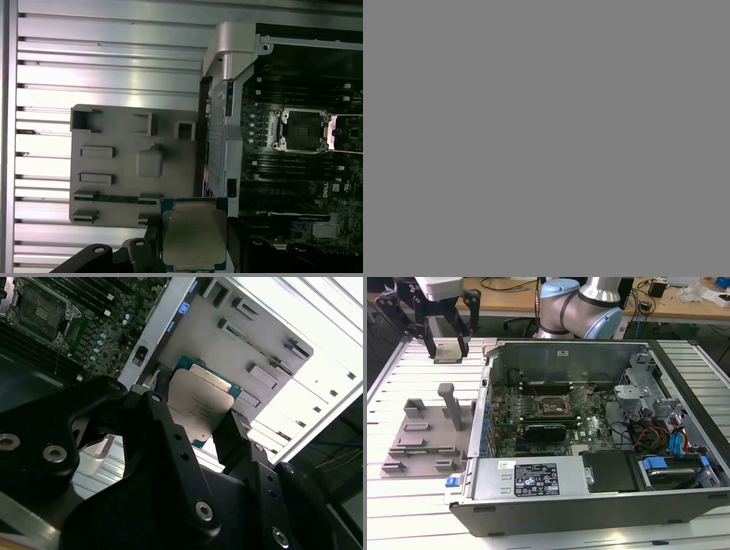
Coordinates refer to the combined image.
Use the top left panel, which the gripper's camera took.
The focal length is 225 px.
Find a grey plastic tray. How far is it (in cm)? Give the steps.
Pixel: (113, 128)
Edges: (70, 164), (195, 170)
Apparent size = √((195 - 70)² + (170 - 164)²) = 125 px
True size ≈ 21.6 cm
Distance from the camera = focal length × true size / apparent size = 225 × 21.6 / 125 = 38.9 cm
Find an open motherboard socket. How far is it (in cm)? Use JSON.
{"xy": [300, 130], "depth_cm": 38.1}
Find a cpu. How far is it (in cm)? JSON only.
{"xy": [193, 238], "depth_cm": 14.2}
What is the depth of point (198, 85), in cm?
39.0
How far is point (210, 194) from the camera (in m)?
0.311
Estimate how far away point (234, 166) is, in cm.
22.9
